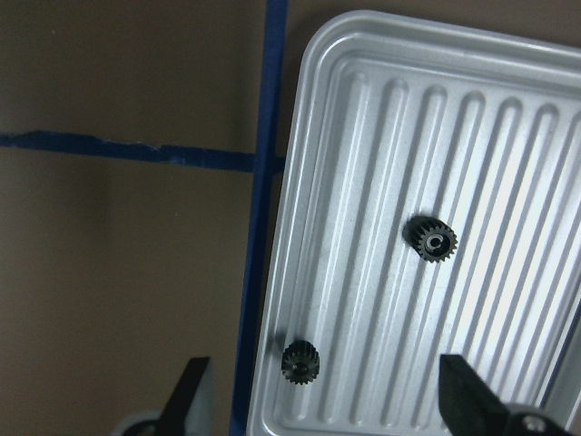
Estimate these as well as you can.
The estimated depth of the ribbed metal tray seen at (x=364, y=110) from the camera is 21.2 cm.
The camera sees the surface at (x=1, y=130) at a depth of 20.6 cm.
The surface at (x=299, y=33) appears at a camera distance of 20.2 cm.
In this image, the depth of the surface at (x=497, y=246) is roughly 23.8 cm.
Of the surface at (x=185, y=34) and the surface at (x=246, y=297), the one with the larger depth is the surface at (x=246, y=297).
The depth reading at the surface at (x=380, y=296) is 24.3 cm.
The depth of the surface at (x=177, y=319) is 24.1 cm.
